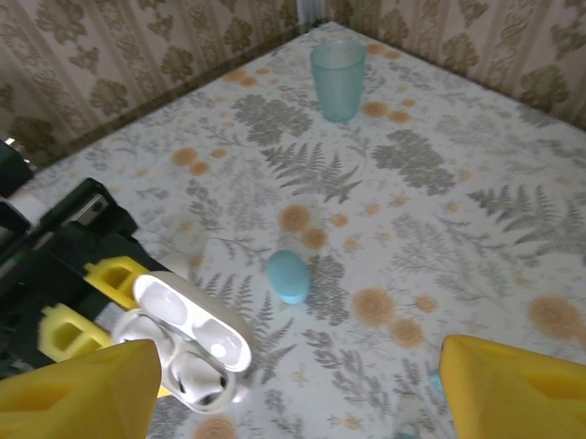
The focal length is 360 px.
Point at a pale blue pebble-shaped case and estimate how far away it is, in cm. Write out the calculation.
Location: (287, 276)
Edge pixels: (277, 251), (302, 302)
Size in pixels = sqrt((302 - 277)^2 + (302 - 251)^2) = 57 px
Real size: about 6.1 cm
Distance from the camera = focal length * real size / size in pixels = 360 * 6.1 / 57 = 38.5 cm
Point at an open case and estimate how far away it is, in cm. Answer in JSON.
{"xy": [197, 343], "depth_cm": 15.0}
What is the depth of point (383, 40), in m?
0.70
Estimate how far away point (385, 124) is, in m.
0.54
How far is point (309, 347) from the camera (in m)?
0.35
